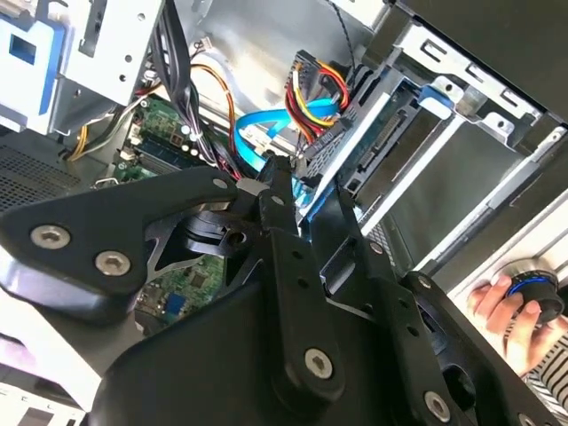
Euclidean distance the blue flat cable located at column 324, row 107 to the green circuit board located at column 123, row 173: 227 mm
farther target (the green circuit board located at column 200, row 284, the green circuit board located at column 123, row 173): the green circuit board located at column 200, row 284
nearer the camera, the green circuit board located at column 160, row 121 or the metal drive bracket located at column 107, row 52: the metal drive bracket
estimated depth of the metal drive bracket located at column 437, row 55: 156 mm
